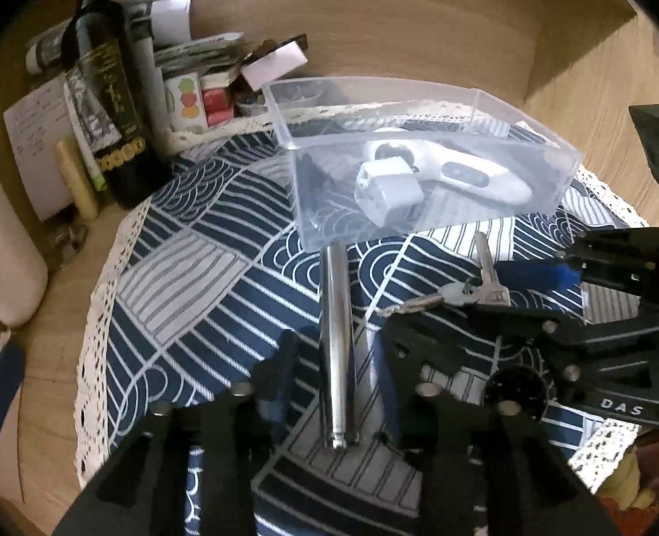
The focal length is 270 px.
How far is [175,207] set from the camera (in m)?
0.20

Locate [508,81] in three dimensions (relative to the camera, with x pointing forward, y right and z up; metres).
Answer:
(0.331, 0.328, 0.345)

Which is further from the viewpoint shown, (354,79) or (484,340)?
(354,79)

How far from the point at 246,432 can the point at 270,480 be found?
35 mm

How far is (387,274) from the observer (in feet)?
0.50

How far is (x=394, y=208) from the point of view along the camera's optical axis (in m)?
0.15

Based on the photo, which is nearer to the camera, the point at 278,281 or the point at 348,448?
the point at 348,448

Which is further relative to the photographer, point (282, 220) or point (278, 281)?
point (282, 220)

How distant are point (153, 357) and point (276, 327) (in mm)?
67

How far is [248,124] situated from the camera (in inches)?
9.97

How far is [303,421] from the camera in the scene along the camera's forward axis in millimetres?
101

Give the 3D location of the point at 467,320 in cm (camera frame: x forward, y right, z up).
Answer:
(13.3, 7.5, -2.9)

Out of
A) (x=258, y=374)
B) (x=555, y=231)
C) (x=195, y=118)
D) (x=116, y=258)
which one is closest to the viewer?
(x=258, y=374)

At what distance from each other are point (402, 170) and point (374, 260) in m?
0.06

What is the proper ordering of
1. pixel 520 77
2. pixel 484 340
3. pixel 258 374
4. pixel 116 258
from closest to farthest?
pixel 258 374
pixel 484 340
pixel 116 258
pixel 520 77

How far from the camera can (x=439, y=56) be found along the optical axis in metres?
0.30

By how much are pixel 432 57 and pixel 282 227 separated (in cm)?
37.7

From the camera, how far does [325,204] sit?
0.14 metres

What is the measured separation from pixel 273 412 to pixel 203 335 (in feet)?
0.23

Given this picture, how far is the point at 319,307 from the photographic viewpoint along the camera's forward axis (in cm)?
13.9

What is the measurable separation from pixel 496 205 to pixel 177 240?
236mm

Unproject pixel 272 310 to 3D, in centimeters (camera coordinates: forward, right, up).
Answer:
(13.8, -2.9, -2.2)

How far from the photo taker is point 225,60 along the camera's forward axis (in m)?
0.20
